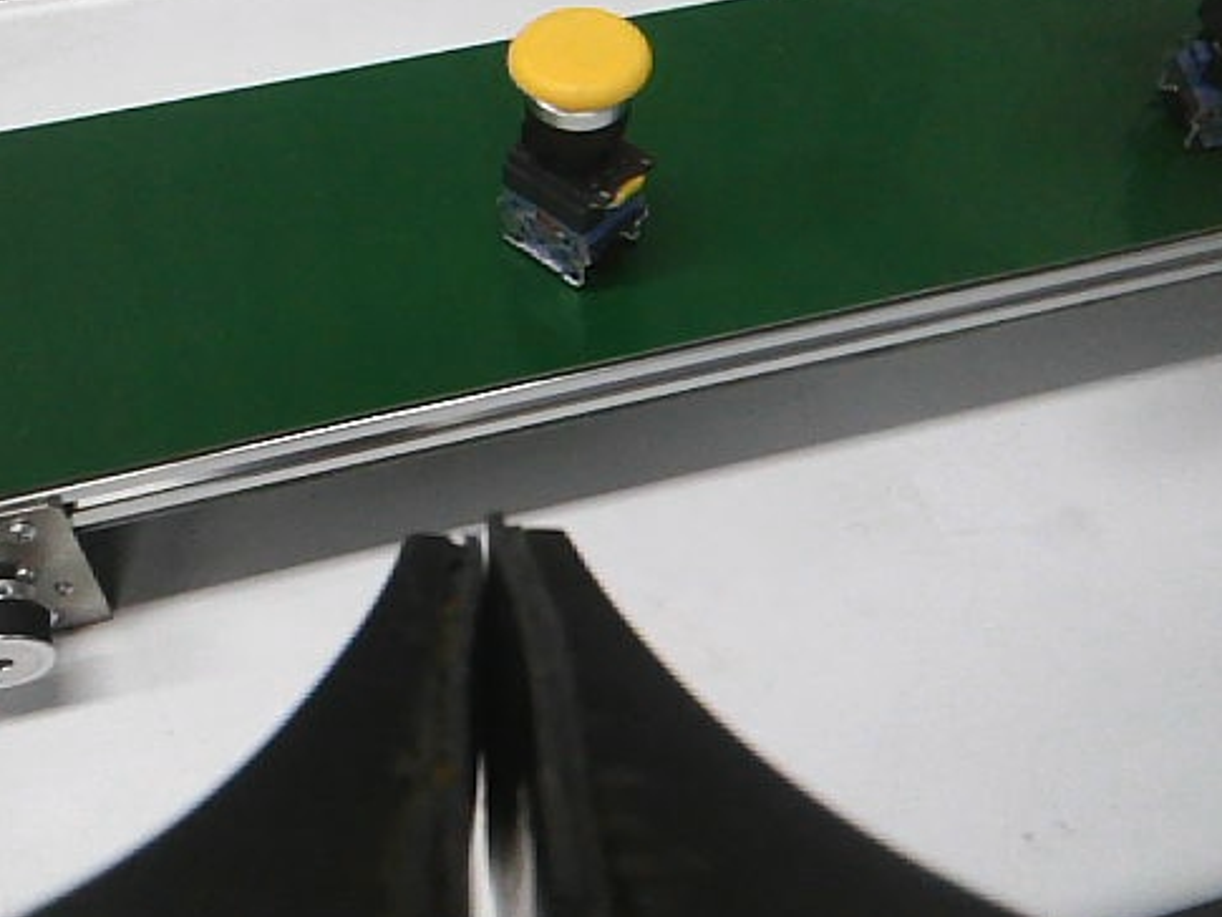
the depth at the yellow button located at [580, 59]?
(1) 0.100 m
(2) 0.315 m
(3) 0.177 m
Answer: 2
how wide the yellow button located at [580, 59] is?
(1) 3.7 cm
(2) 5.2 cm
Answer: 1
